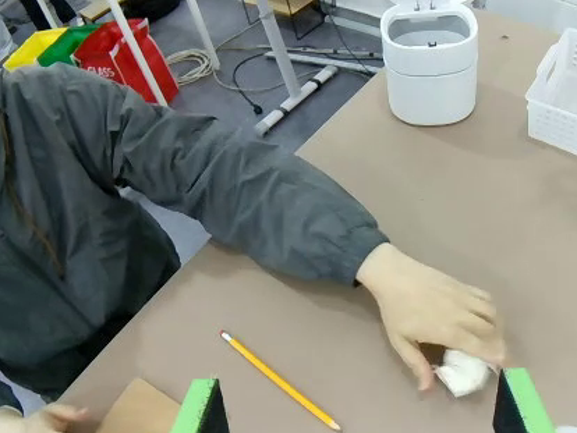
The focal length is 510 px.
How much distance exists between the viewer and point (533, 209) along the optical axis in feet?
1.899

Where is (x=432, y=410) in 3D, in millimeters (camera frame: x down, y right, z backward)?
(195, 142, -466)

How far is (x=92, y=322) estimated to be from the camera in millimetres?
654

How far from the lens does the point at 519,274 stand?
1.744 feet

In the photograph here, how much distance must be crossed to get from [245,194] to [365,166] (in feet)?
0.648

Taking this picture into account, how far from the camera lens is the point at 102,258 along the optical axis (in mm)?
644

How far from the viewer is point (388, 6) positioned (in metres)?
2.397

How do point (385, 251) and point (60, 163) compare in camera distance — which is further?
point (60, 163)

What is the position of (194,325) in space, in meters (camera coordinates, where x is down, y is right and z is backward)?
(0.131, -0.115, -0.596)

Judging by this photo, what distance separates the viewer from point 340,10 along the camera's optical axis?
8.642 ft

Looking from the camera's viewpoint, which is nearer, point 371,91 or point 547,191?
point 547,191

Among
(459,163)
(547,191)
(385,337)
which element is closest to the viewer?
(385,337)

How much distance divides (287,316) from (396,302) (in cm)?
14.5

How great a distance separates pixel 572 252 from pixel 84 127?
1.984 feet

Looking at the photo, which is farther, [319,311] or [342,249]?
[319,311]

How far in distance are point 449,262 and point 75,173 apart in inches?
18.26

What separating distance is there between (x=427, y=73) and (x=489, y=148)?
137 mm

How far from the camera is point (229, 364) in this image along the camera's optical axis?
55.3 centimetres

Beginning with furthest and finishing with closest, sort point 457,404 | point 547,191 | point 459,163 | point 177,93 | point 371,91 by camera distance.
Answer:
1. point 177,93
2. point 371,91
3. point 459,163
4. point 547,191
5. point 457,404

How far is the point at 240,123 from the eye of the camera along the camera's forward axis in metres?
2.280

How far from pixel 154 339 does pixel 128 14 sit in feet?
10.363

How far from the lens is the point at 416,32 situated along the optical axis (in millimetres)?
714

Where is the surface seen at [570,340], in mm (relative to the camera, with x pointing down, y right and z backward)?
(132, 299, -468)
